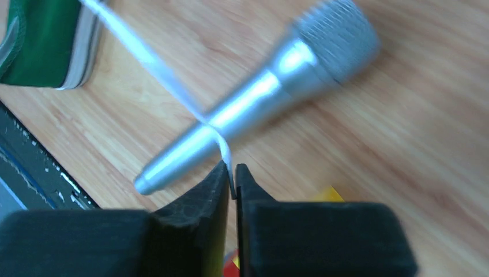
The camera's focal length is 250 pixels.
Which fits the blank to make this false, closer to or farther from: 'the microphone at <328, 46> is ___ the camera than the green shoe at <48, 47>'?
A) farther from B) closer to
A) farther from

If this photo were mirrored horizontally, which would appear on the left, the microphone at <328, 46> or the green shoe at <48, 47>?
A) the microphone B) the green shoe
A) the microphone

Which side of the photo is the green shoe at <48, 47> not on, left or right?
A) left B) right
B) right

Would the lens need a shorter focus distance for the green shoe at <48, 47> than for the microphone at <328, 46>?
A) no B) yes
A) no

